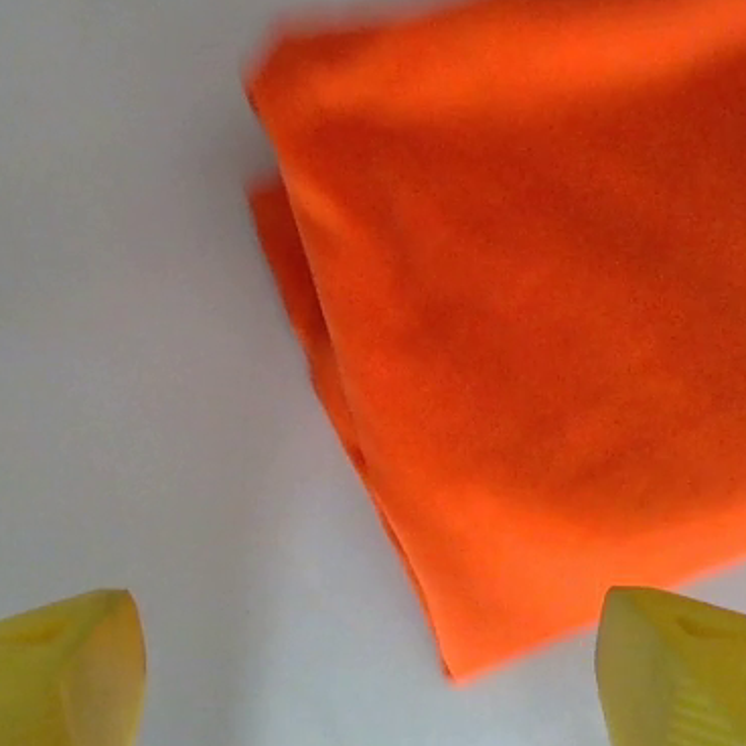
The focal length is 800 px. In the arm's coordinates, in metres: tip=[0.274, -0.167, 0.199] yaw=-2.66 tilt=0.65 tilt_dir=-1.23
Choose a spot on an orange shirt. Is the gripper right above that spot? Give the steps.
Orange shirt: at (619, 315)
Where the gripper would land: (317, 544)
Error right in the picture ≈ 0.086 m
Error up in the picture ≈ 0.066 m
Picture right, in the arm's axes = (cos(yaw), sin(yaw)) = (cos(-2.66), sin(-2.66)) = (-0.886, -0.463)
Picture up, in the arm's axes = (-sin(yaw), cos(yaw)) = (0.463, -0.886)
Move = error right * picture right + error up * picture up = 0.086 * (-0.886, -0.463) + 0.066 * (0.463, -0.886) = (-0.046, -0.098) m
Target = tip + move = (0.274, -0.167) + (-0.046, -0.098) = (0.228, -0.265) m
Length of the move = sqrt((-0.046)^2 + (-0.098)^2) = 0.108 m
Lined up (within 0.02 m)? 0.108 >= 0.02, so no
